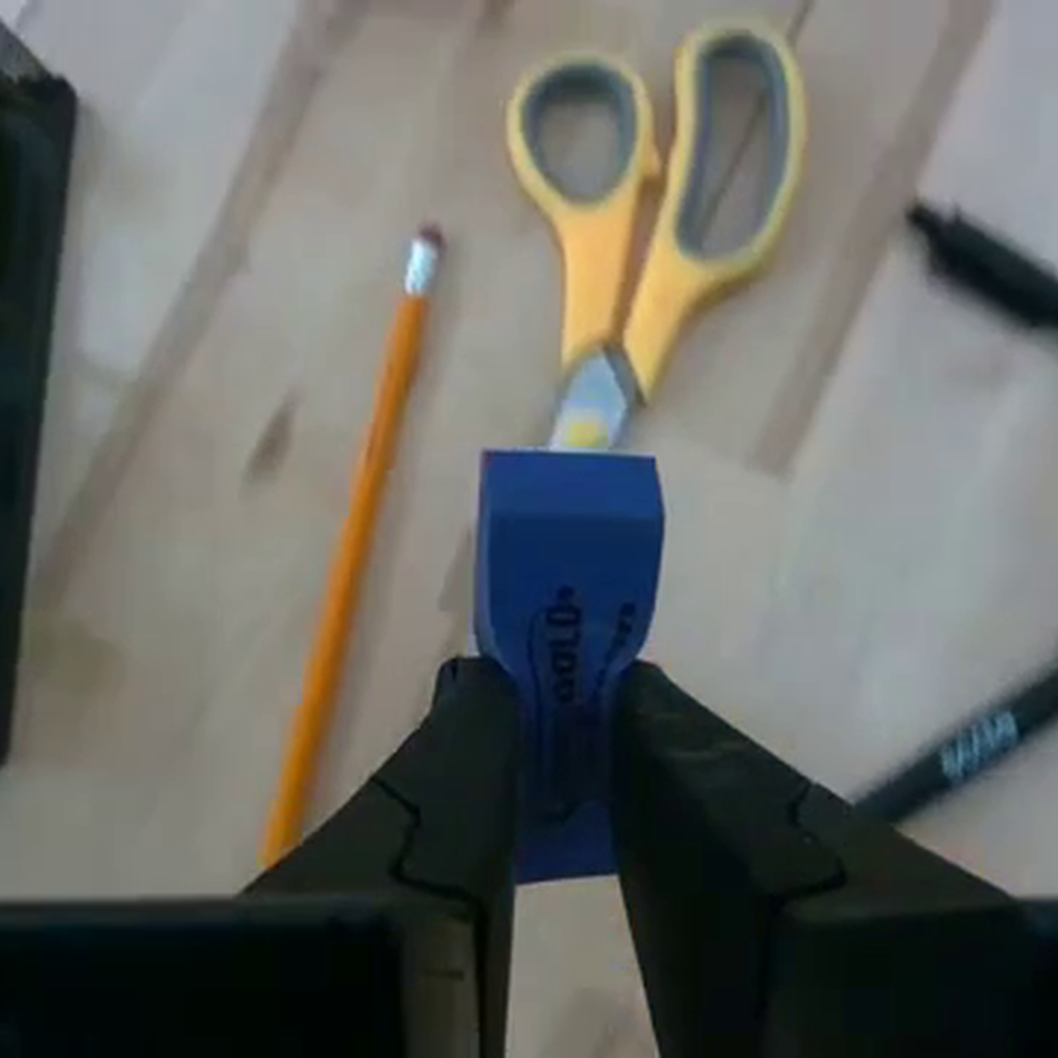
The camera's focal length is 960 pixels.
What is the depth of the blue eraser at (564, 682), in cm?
10.2
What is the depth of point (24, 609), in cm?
26.0
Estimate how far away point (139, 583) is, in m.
0.257
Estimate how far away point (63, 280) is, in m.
0.280
